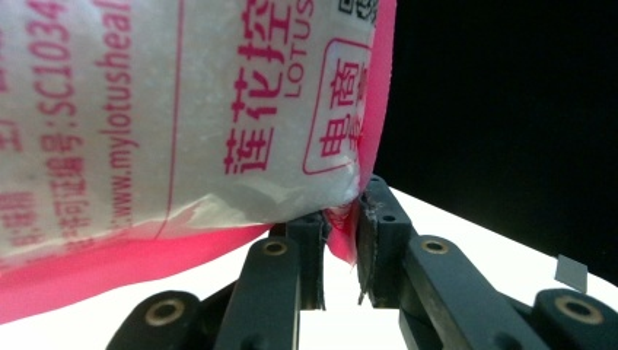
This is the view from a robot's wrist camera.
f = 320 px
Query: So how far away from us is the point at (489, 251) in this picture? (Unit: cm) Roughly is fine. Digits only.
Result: 26
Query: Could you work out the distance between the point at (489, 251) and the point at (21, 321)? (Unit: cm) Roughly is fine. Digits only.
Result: 31
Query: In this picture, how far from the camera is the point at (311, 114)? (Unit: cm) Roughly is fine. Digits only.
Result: 7
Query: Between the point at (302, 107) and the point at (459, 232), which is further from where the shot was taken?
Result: point at (459, 232)
